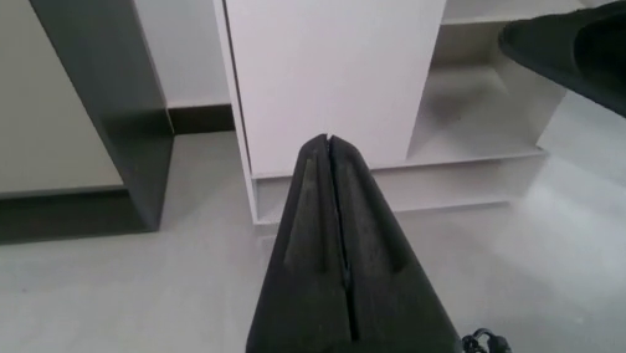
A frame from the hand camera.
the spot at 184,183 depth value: 30 inches.
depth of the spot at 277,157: 23 inches.
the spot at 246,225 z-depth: 28 inches.
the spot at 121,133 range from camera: 22 inches.
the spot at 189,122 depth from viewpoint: 33 inches.
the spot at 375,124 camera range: 22 inches.
